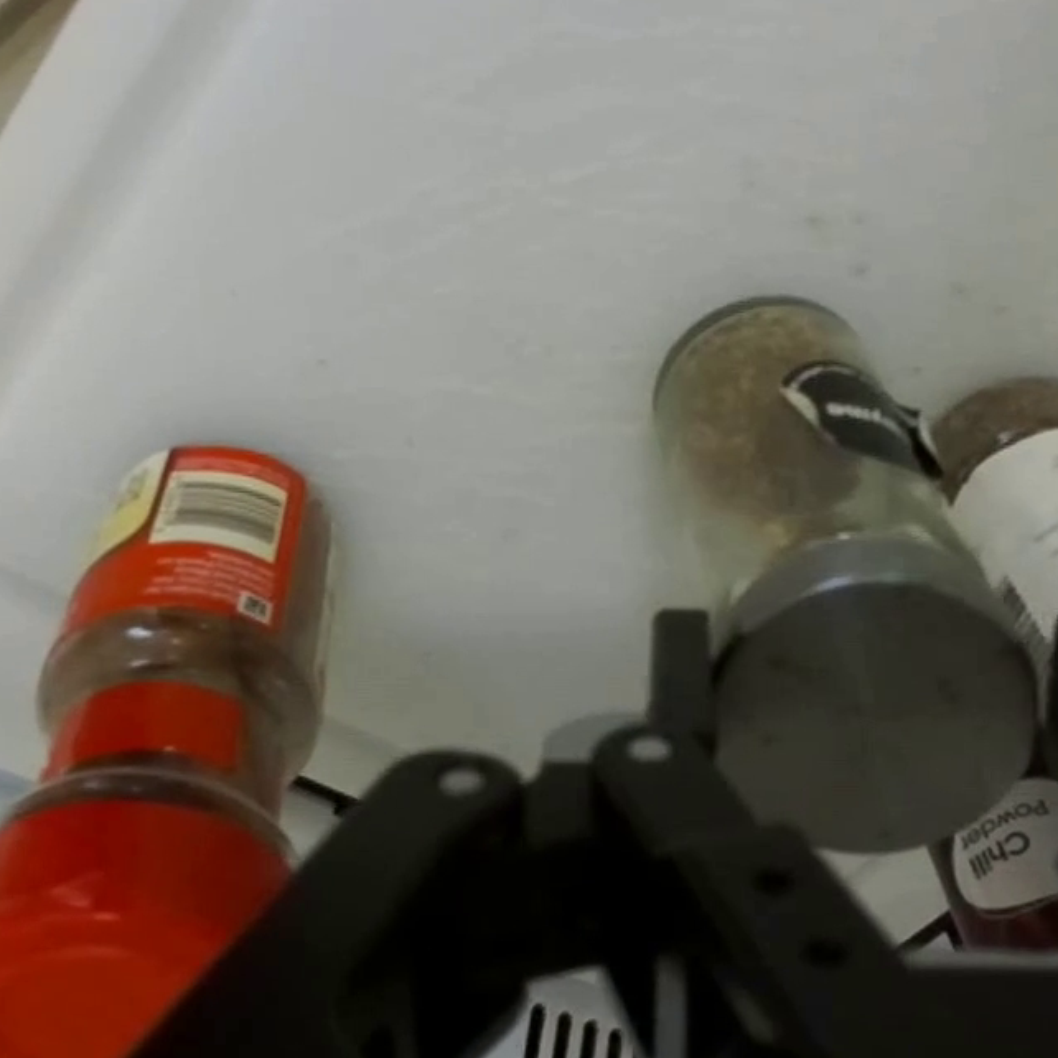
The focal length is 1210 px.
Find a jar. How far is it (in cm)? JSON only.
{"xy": [131, 864], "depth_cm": 15.1}
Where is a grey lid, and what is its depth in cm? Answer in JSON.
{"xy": [870, 678], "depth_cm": 15.6}
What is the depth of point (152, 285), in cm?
21.0
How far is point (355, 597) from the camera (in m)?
0.26
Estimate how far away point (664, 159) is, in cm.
20.8
